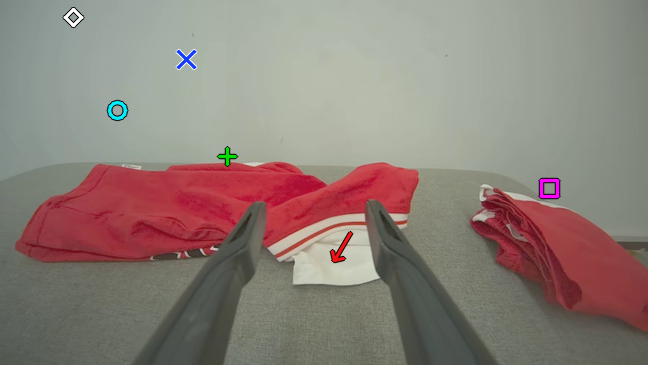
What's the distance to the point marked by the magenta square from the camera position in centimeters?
I'd estimate 69.7 centimetres.
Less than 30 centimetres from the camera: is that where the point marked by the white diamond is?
no
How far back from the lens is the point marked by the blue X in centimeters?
That's 56.9 centimetres.
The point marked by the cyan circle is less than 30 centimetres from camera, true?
no
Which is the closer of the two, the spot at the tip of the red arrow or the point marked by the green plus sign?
Should be the spot at the tip of the red arrow.
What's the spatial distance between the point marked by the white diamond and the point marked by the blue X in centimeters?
My estimate is 27.4 centimetres.
